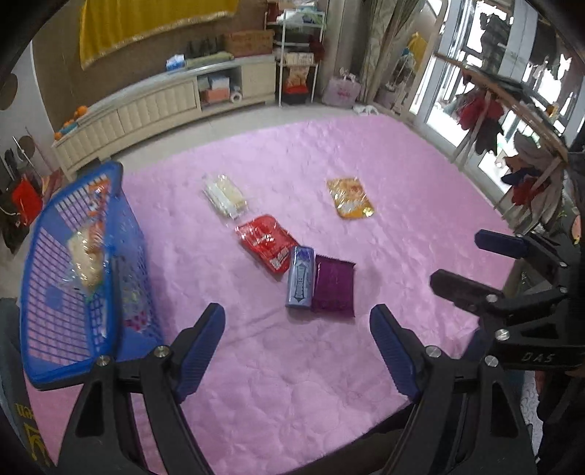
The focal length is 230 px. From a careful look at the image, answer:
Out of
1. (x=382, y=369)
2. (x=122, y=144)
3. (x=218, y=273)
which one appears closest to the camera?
(x=382, y=369)

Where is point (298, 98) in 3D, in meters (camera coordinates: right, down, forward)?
(0.022, -1.129, 1.460)

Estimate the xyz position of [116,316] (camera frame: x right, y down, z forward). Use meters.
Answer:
(-0.124, 0.049, 0.113)

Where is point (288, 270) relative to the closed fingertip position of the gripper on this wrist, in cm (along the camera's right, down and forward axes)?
(-0.8, -0.4, 14.9)

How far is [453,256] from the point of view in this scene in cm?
30.9

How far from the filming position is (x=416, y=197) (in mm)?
375

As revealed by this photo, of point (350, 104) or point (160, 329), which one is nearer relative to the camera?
point (160, 329)

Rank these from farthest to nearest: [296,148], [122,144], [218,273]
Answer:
[122,144], [296,148], [218,273]

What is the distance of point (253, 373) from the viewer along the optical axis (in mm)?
209

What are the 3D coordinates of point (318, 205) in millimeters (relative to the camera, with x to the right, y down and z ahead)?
(36, -62, 342)

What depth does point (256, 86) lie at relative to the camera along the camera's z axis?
129.4cm

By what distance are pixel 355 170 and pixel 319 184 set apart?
0.284 feet

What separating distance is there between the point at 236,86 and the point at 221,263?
1536mm

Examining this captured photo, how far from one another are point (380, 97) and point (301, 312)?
218.6cm

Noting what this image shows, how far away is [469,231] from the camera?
34.3cm

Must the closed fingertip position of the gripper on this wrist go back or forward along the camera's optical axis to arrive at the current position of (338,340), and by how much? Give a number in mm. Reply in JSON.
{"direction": "forward", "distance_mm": 105}

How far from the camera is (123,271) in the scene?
0.529ft

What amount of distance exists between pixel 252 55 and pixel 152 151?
932mm

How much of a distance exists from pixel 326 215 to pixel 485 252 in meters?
0.332

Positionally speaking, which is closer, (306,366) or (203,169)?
(306,366)

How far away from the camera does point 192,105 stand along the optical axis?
46.24 inches

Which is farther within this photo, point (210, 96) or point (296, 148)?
point (210, 96)

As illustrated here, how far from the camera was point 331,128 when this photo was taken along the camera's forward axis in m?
0.484

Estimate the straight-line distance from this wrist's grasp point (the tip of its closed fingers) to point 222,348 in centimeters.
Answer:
14.5

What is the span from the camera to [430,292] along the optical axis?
0.886 ft

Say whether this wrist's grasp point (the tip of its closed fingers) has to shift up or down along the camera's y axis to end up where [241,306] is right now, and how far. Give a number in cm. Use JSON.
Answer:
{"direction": "down", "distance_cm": 3.6}

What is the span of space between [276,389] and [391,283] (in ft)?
0.639
